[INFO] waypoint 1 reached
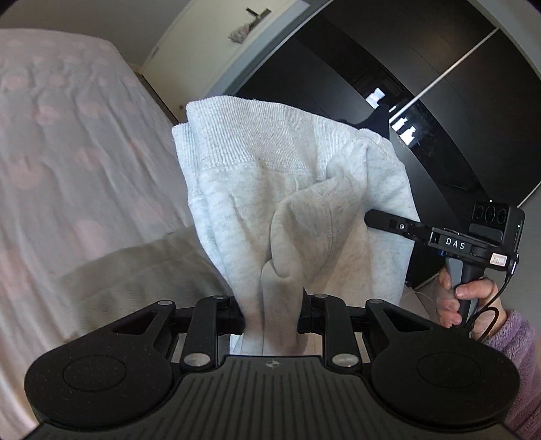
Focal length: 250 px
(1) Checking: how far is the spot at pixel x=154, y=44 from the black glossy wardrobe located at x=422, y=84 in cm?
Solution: Around 206.0 centimetres, point to point.
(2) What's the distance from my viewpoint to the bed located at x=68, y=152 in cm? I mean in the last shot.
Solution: 35.5 centimetres or so.
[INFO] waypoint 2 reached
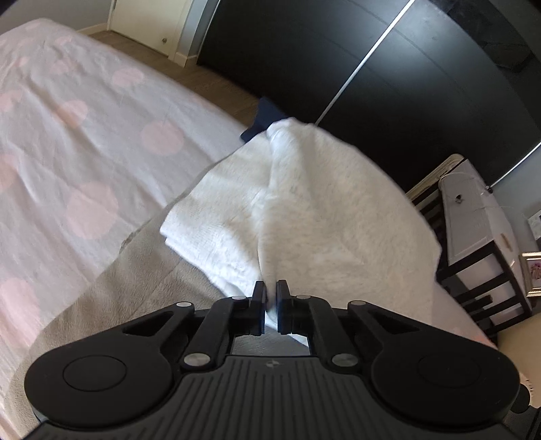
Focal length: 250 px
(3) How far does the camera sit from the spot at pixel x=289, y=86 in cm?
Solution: Depth: 116.5 centimetres.
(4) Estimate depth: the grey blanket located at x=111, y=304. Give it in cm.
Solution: About 16.2 centimetres.
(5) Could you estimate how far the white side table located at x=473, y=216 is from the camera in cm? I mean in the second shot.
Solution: Close to 52.3 centimetres.
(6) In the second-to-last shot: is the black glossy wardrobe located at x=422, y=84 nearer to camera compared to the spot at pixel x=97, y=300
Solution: no
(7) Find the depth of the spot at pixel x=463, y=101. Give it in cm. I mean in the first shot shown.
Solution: Its depth is about 97.1 centimetres.
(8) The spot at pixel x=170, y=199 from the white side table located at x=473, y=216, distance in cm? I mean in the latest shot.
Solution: It's about 70.8 centimetres.
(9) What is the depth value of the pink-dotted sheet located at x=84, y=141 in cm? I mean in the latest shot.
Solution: It's 25.1 centimetres away.
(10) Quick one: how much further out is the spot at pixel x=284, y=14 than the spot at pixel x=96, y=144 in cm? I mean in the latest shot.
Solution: Approximately 62.7 centimetres.
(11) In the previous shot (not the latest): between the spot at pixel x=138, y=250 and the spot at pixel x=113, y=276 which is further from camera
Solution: The spot at pixel x=138, y=250.
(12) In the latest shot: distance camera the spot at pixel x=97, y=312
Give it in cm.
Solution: The spot at pixel x=97, y=312 sits about 15.6 centimetres away.
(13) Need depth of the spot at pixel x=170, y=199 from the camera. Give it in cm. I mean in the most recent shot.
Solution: I'd estimate 27.1 centimetres.
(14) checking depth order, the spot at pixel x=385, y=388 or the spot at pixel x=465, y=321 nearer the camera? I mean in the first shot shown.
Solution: The spot at pixel x=385, y=388, by the look of it.
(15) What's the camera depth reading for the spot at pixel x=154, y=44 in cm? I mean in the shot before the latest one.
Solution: 155.9 centimetres.
